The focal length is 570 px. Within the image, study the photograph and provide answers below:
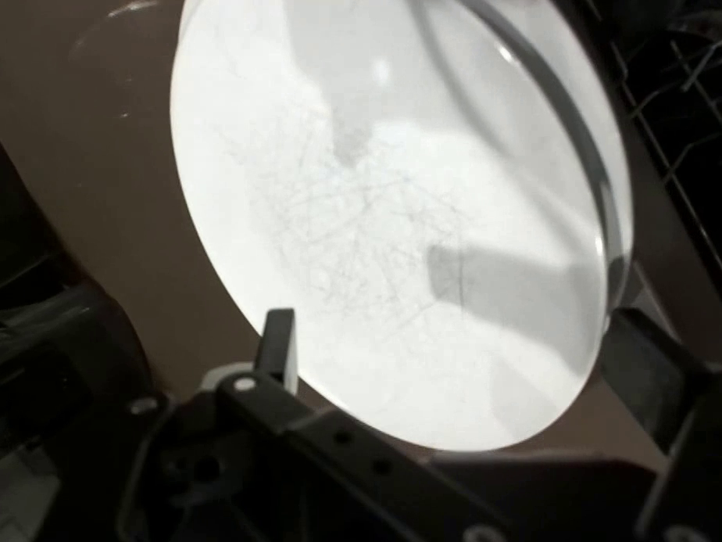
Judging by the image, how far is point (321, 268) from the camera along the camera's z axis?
22.1 centimetres

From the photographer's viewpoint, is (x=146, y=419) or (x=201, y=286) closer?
(x=146, y=419)

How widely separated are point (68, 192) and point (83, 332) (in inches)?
5.02

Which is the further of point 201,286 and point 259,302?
point 201,286

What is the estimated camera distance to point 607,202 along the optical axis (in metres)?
0.148

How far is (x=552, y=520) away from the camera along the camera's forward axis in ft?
0.274

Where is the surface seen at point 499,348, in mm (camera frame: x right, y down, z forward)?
(45, 25, 186)

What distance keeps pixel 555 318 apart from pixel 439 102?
0.234 ft

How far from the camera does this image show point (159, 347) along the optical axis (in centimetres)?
51.9

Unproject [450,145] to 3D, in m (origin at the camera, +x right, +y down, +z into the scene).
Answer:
(0.026, -0.036, 0.166)

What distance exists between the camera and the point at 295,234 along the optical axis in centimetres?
22.1

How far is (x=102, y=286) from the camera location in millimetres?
535

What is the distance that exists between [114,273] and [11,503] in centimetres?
23.4

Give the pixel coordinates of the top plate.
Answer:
(375,227)

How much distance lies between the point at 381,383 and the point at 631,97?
0.328 m

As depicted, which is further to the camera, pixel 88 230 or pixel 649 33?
pixel 88 230

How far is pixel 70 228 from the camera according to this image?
514mm

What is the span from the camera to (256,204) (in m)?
0.228
